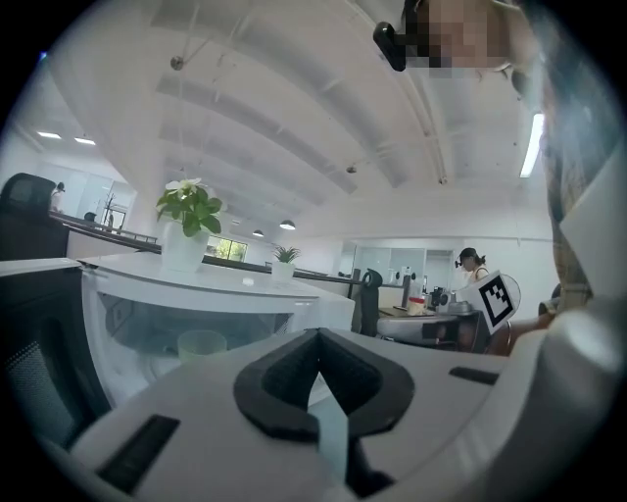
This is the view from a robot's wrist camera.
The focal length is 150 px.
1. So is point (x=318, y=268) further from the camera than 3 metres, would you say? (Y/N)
Y
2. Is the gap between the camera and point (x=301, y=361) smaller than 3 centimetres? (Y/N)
N
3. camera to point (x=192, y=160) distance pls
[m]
2.959
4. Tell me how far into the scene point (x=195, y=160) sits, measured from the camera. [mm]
2993
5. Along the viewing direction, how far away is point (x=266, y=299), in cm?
20.4
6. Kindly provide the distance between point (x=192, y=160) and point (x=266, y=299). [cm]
502.1
